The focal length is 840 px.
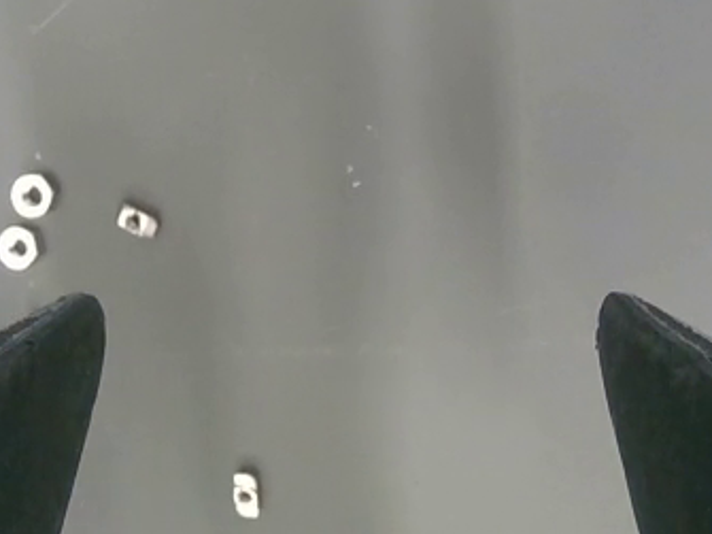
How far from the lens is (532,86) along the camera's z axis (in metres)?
0.260

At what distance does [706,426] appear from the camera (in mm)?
105

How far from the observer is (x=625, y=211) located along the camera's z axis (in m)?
0.263

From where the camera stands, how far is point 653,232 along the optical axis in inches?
10.36

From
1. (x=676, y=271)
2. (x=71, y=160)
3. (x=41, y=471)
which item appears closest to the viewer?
(x=41, y=471)

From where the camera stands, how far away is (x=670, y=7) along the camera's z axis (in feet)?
0.820

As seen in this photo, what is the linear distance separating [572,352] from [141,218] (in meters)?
0.150

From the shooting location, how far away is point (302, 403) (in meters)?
0.290

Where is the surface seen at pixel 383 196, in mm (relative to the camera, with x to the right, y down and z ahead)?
(9, -23, 273)

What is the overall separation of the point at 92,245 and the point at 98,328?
0.151 metres

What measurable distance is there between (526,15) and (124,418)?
0.636 ft

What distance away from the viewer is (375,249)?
0.908ft

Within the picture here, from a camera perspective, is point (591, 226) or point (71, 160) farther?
point (71, 160)

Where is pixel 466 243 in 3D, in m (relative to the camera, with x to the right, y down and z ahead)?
(0.036, -0.008, 0.272)

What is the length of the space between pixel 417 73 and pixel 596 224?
75 millimetres

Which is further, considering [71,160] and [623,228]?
[71,160]

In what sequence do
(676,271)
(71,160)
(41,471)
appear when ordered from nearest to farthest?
(41,471) < (676,271) < (71,160)

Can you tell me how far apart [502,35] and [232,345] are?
0.137 metres

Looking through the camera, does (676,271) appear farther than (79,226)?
No

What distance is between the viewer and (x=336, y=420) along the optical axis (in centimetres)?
28.9

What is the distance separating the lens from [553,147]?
263mm

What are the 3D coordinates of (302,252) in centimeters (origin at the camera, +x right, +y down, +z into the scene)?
(-1.8, -0.5, 28.0)

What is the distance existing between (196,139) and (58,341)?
16.0 cm
